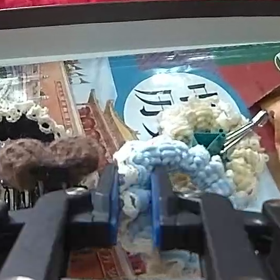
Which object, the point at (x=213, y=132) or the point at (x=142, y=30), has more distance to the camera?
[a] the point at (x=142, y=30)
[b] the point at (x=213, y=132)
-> [a] the point at (x=142, y=30)
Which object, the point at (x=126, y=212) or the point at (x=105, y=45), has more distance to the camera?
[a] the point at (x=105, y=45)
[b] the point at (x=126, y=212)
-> [a] the point at (x=105, y=45)
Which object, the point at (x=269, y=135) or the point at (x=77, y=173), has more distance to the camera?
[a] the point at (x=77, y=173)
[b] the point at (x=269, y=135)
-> [b] the point at (x=269, y=135)
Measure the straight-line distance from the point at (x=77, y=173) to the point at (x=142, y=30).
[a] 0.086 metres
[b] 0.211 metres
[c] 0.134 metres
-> [c] 0.134 metres
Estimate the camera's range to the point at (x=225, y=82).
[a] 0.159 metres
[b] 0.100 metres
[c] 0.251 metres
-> [c] 0.251 metres
